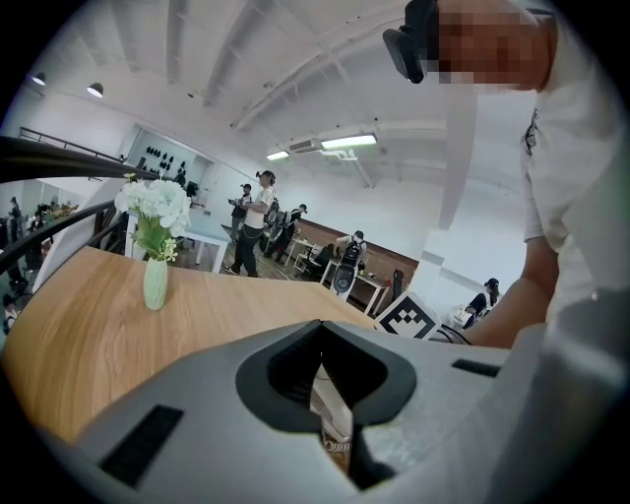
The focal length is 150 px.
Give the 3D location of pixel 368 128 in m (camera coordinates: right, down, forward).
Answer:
(0.958, -2.273, 2.265)

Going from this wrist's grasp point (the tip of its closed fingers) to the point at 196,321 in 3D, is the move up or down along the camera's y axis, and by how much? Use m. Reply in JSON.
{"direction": "down", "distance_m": 0.123}

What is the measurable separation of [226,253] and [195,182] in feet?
14.666

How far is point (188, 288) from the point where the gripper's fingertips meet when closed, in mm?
486

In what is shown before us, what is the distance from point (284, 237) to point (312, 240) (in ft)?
3.002

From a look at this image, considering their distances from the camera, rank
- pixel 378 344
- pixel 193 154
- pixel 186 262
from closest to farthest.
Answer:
pixel 378 344 → pixel 186 262 → pixel 193 154

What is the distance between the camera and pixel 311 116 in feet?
8.579

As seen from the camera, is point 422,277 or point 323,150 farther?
point 323,150

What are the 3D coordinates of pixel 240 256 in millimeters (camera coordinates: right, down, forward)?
(-1171, 114, 2110)

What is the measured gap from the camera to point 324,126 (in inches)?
109.40

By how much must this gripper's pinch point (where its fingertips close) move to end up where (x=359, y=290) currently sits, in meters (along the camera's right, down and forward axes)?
(0.962, 0.916, 3.175)

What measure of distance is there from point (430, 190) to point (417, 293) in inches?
86.63

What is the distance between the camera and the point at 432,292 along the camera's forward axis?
7.431 feet

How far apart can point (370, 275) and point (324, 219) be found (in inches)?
89.90

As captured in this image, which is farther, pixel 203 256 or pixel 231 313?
pixel 203 256

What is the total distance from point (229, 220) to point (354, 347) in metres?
6.075

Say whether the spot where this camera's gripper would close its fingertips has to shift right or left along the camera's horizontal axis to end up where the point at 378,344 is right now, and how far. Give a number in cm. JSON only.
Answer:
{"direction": "right", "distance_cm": 2.2}

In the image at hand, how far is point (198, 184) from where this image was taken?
473.5cm

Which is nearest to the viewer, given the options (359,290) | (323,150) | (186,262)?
(186,262)

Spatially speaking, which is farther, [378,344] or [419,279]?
[419,279]

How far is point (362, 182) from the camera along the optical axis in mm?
3639

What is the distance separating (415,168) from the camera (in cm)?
253.3

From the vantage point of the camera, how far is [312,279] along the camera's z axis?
362.5cm

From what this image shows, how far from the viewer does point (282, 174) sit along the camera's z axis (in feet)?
18.091

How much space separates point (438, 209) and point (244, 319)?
361.1cm

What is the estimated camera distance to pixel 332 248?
12.479 ft

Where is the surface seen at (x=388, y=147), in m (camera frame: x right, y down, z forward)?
(1.378, -1.991, 2.409)
